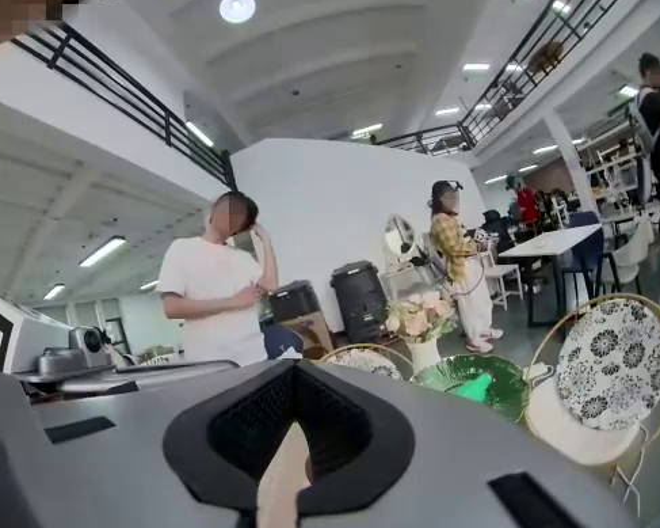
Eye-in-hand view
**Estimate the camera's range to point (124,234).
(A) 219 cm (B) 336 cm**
(A) 219 cm

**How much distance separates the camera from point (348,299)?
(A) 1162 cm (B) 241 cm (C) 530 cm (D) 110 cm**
(B) 241 cm

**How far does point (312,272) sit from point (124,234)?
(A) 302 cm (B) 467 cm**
(A) 302 cm

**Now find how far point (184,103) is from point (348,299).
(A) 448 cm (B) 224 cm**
(A) 448 cm

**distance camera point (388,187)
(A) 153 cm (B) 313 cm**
(B) 313 cm

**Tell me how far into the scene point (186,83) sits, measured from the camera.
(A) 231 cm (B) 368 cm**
(A) 231 cm

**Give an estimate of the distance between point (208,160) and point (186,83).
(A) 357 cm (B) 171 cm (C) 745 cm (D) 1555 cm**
(B) 171 cm

